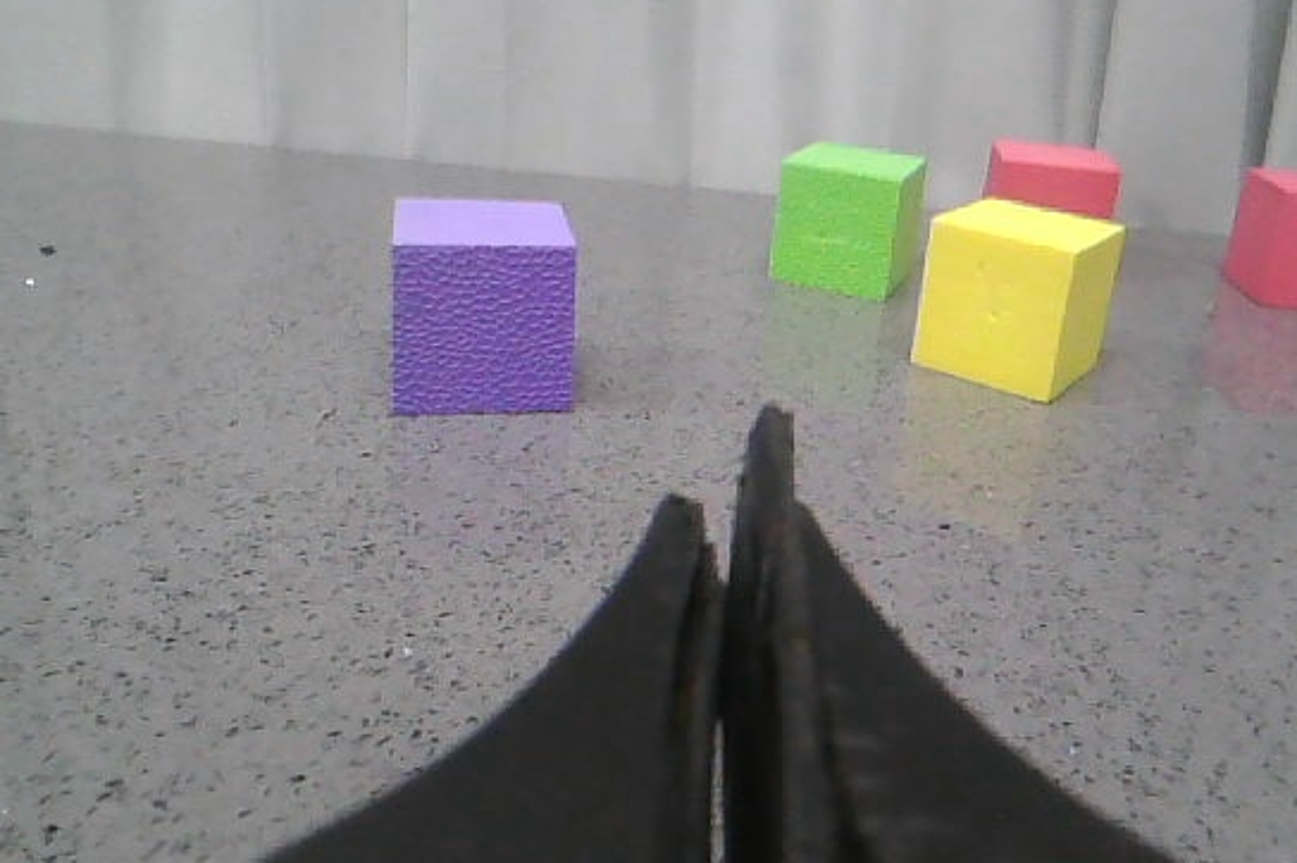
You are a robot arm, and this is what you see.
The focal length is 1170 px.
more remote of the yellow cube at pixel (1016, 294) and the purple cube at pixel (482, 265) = The yellow cube
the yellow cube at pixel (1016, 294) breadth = 7.8 centimetres
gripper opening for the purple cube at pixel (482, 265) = 5.8 centimetres
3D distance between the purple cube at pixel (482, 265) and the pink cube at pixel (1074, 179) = 34.9 centimetres
